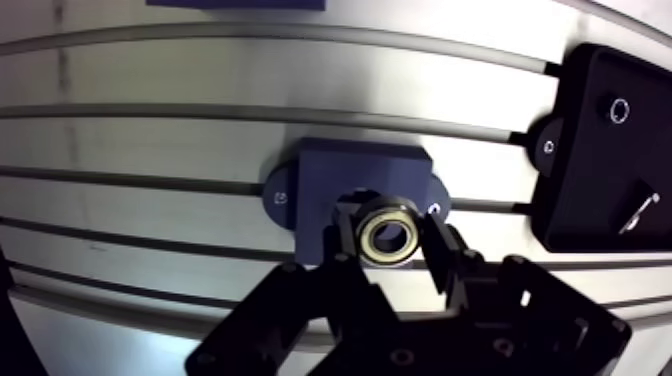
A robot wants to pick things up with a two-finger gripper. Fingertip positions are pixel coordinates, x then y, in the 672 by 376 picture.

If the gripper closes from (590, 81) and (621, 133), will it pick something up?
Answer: Yes

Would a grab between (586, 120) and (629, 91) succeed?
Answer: Yes

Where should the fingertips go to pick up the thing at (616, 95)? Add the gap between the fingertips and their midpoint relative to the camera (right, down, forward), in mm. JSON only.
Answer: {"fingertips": [[599, 136], [616, 76]], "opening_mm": 45, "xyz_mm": [200, -60, 207]}

